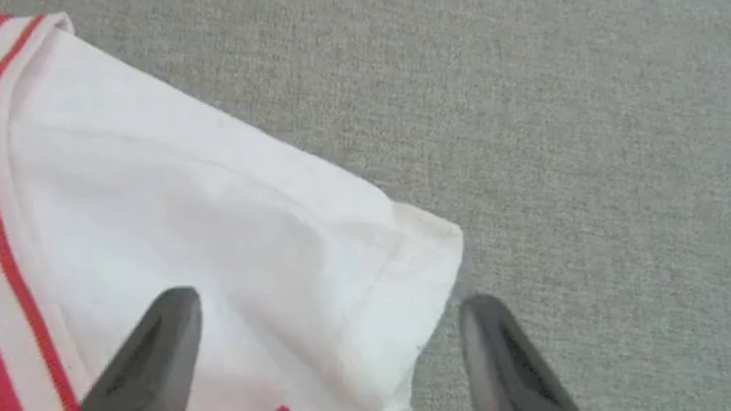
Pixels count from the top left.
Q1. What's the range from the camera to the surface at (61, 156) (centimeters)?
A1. 15.7 centimeters

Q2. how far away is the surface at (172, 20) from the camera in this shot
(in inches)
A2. 7.7 inches

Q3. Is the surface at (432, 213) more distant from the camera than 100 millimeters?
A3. yes

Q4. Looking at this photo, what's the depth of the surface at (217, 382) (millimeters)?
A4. 148 millimeters

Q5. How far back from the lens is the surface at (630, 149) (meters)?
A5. 0.213 meters

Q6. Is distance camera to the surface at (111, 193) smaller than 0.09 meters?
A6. no

